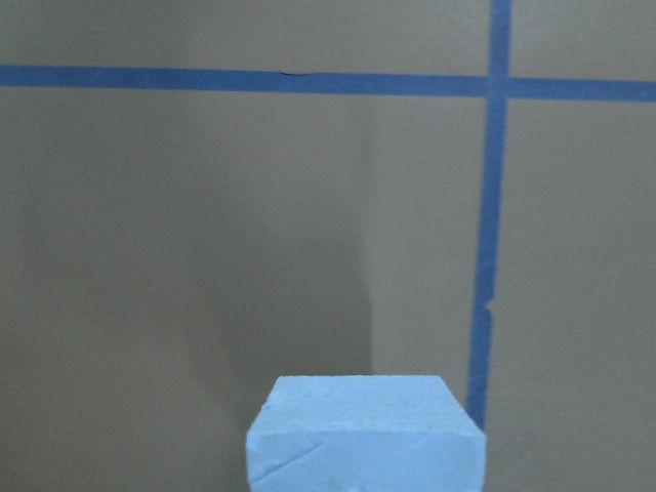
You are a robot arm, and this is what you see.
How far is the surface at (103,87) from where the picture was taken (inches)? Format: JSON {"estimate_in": 9.0}
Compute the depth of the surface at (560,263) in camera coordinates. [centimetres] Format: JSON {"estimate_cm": 22.8}
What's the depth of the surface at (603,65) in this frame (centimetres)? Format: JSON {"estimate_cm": 22.5}
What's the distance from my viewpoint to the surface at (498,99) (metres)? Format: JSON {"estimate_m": 0.226}
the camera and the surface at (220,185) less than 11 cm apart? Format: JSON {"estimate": false}
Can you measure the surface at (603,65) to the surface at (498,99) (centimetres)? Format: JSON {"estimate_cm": 5.2}
